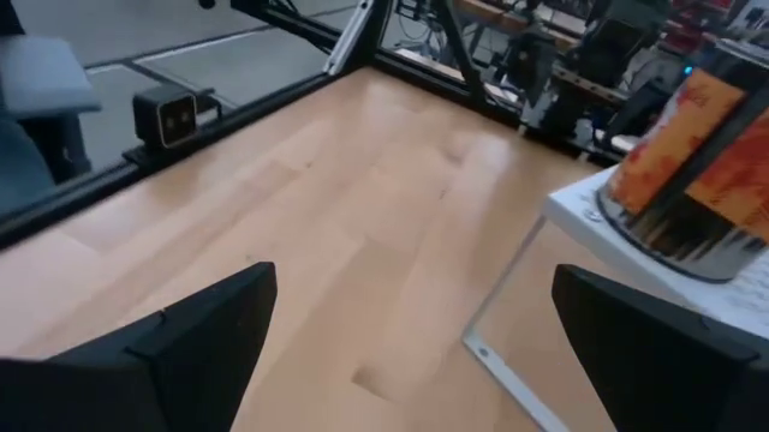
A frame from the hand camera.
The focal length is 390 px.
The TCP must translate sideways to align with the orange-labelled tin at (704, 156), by 124 mm right.
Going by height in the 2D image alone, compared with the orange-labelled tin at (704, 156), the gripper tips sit lower.
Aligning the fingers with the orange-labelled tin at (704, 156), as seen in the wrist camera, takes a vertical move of 22 mm up.
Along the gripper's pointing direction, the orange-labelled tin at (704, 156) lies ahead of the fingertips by 65 mm.
